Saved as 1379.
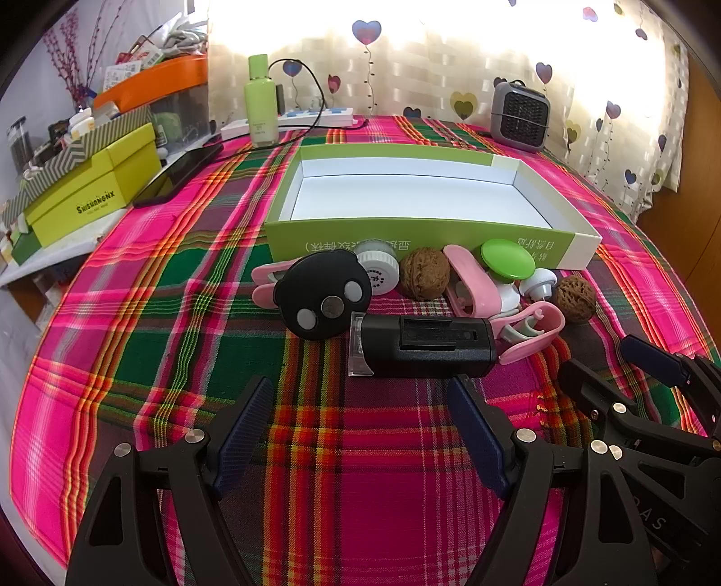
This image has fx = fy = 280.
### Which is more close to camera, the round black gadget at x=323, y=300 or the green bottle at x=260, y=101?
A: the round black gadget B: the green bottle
A

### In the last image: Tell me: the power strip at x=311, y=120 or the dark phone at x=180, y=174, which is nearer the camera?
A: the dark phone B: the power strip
A

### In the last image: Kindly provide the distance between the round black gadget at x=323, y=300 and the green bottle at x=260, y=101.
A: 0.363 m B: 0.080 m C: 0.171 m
A

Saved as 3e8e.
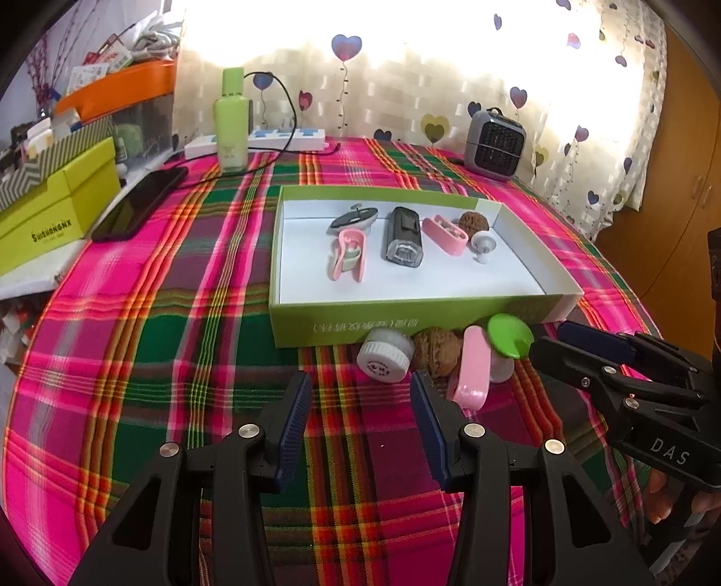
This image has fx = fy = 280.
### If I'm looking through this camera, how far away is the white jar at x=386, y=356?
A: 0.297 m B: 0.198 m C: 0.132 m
C

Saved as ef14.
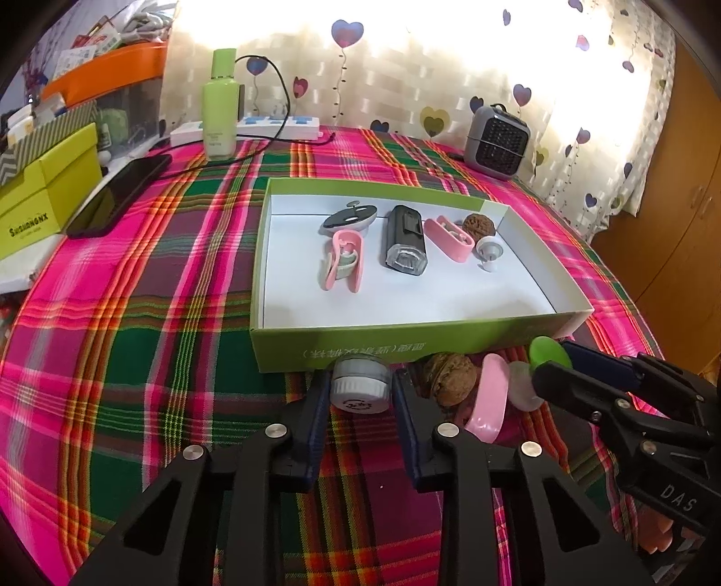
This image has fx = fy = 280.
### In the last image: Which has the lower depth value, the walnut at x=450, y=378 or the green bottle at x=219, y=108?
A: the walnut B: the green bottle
A

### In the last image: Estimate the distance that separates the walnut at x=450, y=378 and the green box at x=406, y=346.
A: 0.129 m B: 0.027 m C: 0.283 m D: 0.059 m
B

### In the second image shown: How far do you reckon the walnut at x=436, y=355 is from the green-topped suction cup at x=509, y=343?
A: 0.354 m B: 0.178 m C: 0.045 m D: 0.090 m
C

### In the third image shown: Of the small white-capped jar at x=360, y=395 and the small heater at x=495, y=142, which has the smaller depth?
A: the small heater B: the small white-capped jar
B

